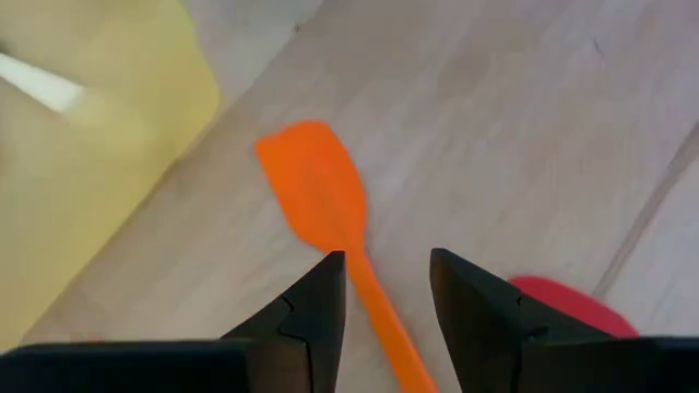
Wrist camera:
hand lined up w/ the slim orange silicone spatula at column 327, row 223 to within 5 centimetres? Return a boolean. true
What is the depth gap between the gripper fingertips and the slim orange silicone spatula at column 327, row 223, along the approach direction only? 0.047 metres
